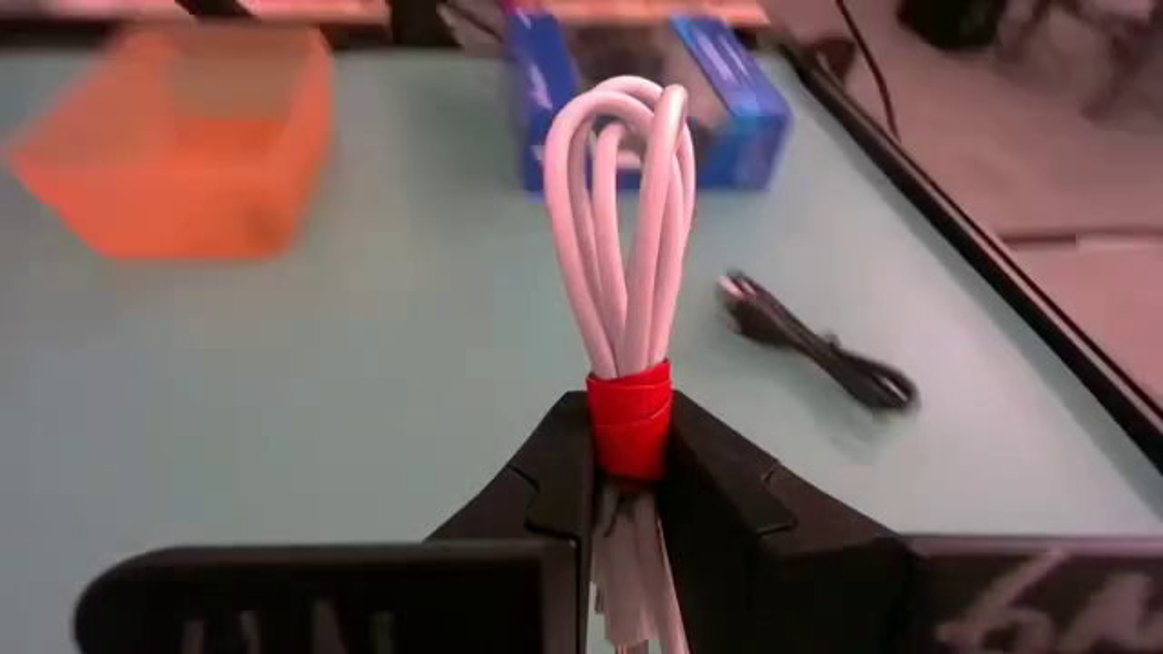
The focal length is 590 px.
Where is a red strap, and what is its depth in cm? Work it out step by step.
Location: (627, 398)
Opposite edges: (629, 376), (629, 478)
Apparent size = 478 − 376 = 102 px
True size ≈ 1.5 cm
Depth = focal length × true size / apparent size = 590 × 1.5 / 102 = 8.7 cm
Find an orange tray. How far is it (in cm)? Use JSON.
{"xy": [184, 148], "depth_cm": 42.9}
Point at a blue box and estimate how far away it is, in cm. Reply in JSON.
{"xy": [684, 51], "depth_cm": 47.6}
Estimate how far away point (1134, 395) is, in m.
0.319
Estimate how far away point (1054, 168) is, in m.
2.064
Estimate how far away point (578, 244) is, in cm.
9.2
